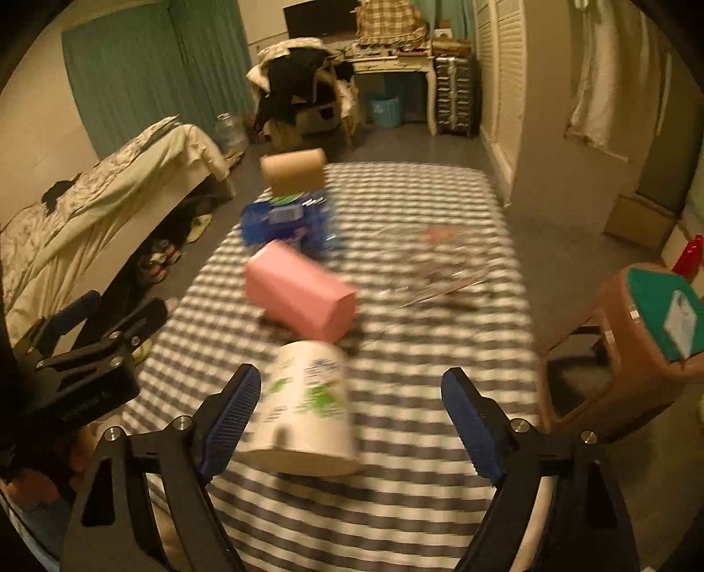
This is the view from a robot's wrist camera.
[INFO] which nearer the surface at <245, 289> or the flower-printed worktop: not in the image
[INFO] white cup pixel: <308, 405>
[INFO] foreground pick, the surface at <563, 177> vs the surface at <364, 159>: surface at <563, 177>
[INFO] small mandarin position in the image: not visible
